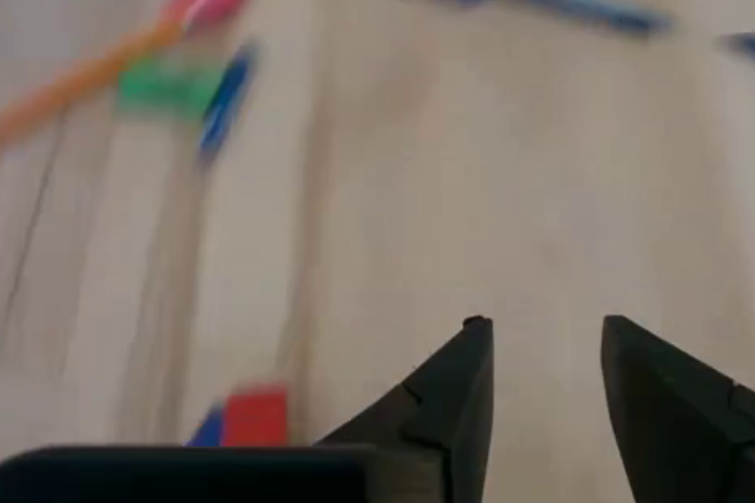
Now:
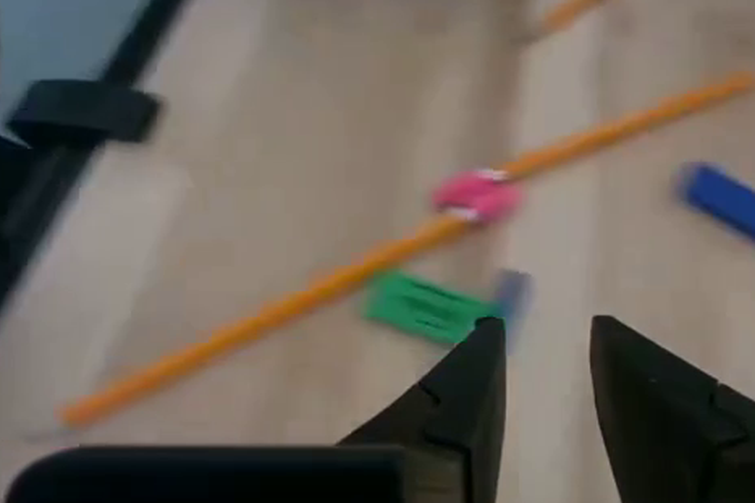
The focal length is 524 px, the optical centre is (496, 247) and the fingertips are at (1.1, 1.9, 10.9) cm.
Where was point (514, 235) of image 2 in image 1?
[246, 23]
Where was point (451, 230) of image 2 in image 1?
[185, 25]
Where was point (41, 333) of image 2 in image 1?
out of view
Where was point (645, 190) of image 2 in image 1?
out of view
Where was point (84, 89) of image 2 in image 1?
out of view
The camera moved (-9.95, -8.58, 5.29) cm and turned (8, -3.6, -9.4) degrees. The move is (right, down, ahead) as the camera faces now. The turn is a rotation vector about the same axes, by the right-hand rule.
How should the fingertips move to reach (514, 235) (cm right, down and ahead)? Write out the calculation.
In image 1: (246, 23)
Lens distortion: small
With the camera's turn undone = (246, 23) rotated by (-8, 3.6, 9.4) degrees = (327, 77)
Shift in x = 327 − 514 = -187 px
Pixels from centre = 327 − 496 = -169 px
Depth = (focal length × move right − pixels from centre × move ahead) ÷ shift = (524 × (-9.95) − (-169) × 5.29) ÷ (-187) = (-5213.8 − (-894.01)) ÷ (-187) = -4319.79 ÷ (-187) = 23.1 cm
Right of the camera = (x − centre x) × depth ÷ focal length = (514 − 496) × 23.1 ÷ 524 = 0.8 cm
Down from the camera = (y − centre y) × depth ÷ focal length = (235 − 247) × 23.1 ÷ 524 = -0.5 cm
From the fingertips = (right, down, depth) − fingertips = (0.8, -0.5, 23.1) − (1.1, 1.9, 10.9) = (-0.3, -2.4, 12.2) cm
Would closing now pinch that exact spot? no
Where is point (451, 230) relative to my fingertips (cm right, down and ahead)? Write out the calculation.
In image 1: (185, 25)
Lens distortion: small
With the camera's turn undone = (185, 25) rotated by (-8, 3.6, 9.4) degrees = (273, 72)
Shift in x = 273 − 451 = -178 px
Pixels from centre = 273 − 496 = -223 px
Depth = (focal length × move right − pixels from centre × move ahead) ÷ shift = (524 × (-9.95) − (-223) × 5.29) ÷ (-178) = (-5213.8 − (-1179.67)) ÷ (-178) = -4034.13 ÷ (-178) = 22.7 cm
Right of the camera = (x − centre x) × depth ÷ focal length = (451 − 496) × 22.7 ÷ 524 = -1.9 cm
Down from the camera = (y − centre y) × depth ÷ focal length = (230 − 247) × 22.7 ÷ 524 = -0.7 cm
From the fingertips = (right, down, depth) − fingertips = (-1.9, -0.7, 22.7) − (1.1, 1.9, 10.9) = (-3.0, -2.6, 11.8) cm
Would closing now pinch that exact spot? no
